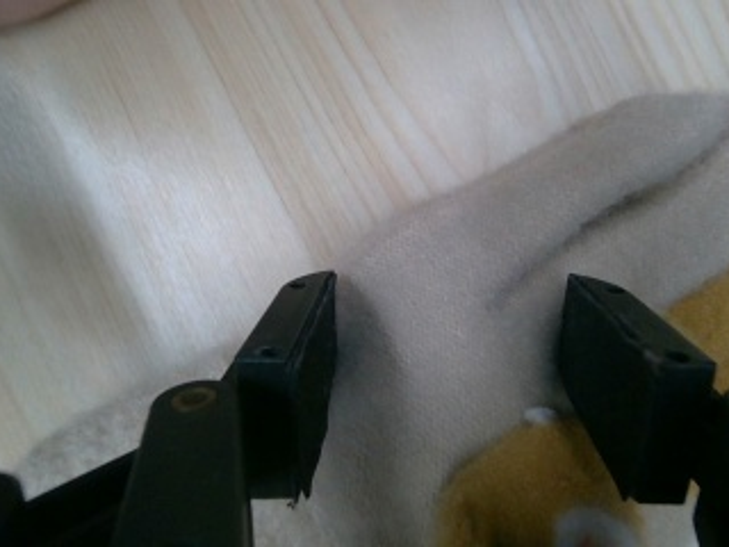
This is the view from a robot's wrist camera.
> Pixel x=623, y=513 and pixel x=238, y=331: which of them is farther from the lens?
pixel x=238, y=331
> Pixel x=449, y=363 and pixel x=53, y=119: which of them is farther from the lens?
pixel x=53, y=119
> Pixel x=156, y=124 and pixel x=625, y=160: which of them is farther from the lens?
pixel x=156, y=124
> Report the depth value at pixel x=554, y=459. (in metres)
0.095
